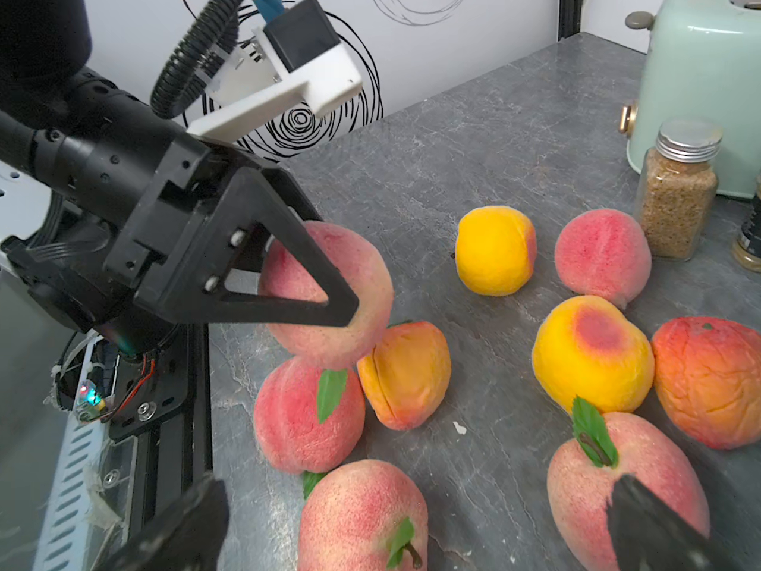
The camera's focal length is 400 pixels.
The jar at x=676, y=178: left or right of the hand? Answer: Right.
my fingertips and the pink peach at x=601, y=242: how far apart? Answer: Around 25.9 centimeters.
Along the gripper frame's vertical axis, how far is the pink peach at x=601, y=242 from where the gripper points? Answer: 6.0 centimeters down.
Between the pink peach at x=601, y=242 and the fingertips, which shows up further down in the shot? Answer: The fingertips.
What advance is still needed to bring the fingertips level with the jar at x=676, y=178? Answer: Around 23.7 centimeters.
